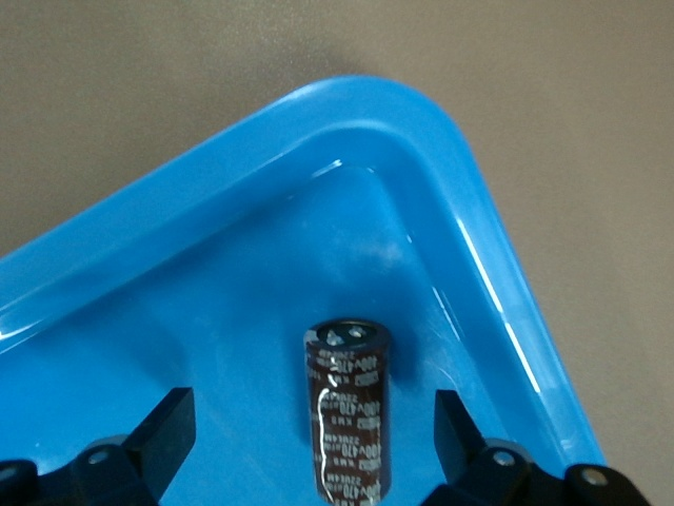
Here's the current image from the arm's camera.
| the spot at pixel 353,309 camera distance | 6.1 inches |
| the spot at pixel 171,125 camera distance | 5.5 inches |
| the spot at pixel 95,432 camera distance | 6.4 inches |
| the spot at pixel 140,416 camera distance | 6.4 inches |
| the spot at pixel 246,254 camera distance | 5.8 inches |
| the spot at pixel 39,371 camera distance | 6.1 inches |
